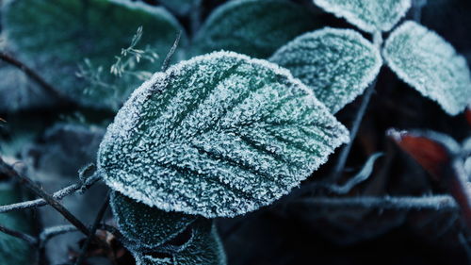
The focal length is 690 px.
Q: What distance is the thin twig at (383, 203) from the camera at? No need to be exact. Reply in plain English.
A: 8 in or so.
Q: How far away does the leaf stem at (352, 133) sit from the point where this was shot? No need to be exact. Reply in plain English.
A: Close to 8 in.
